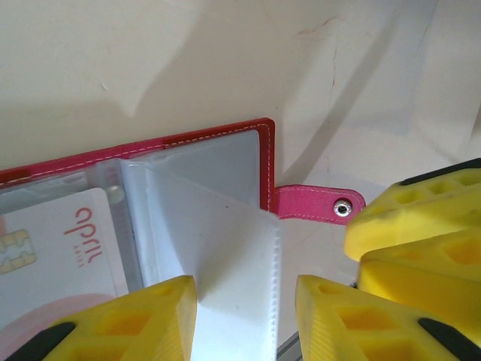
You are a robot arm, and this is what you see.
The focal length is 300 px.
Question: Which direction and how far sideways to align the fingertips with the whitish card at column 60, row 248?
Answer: The lateral move that lines the hand up with the whitish card at column 60, row 248 is 6 centimeters to the left.

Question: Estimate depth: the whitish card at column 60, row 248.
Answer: The z-distance from the camera to the whitish card at column 60, row 248 is 9 centimeters.

